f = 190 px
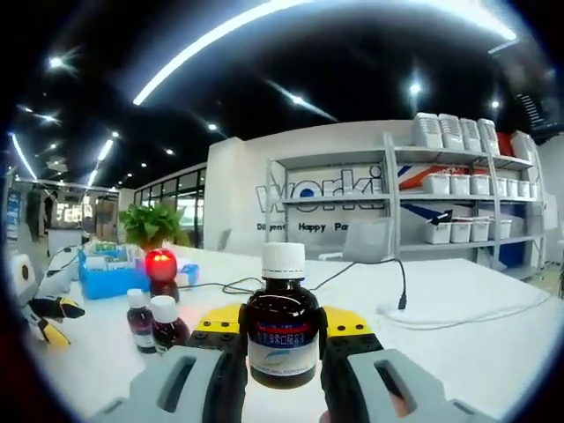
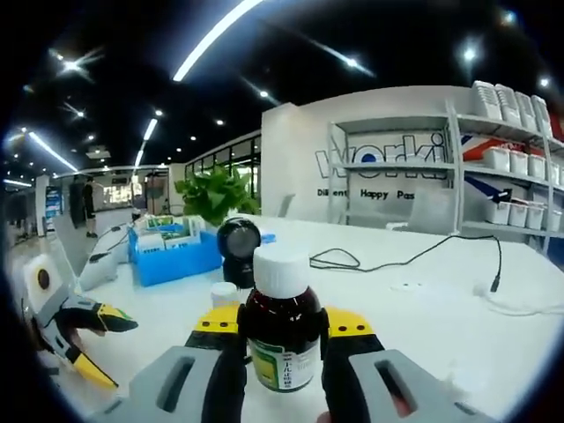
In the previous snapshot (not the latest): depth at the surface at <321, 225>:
2.62 meters
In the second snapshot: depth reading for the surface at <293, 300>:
0.09 meters
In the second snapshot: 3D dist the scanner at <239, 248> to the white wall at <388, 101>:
2.83 meters
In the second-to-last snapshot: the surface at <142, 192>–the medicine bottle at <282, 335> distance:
7.48 meters
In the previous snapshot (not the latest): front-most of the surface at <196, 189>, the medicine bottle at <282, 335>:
the medicine bottle at <282, 335>
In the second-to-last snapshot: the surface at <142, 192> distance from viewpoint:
5.20 meters
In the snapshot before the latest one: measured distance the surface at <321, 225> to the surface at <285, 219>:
0.54 meters
